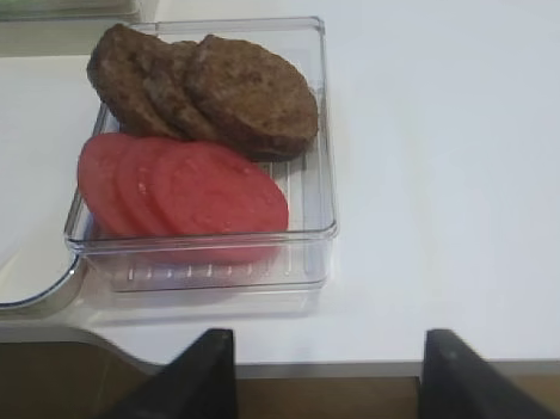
Operator: Would a move to the left bring the gripper in line with the patty at column 253, row 96? (Y/N)
Robot: Y.
Operator: Let me know the depth of the patty at column 253, row 96. Measure in centimeters.
Robot: 36.2 centimetres.
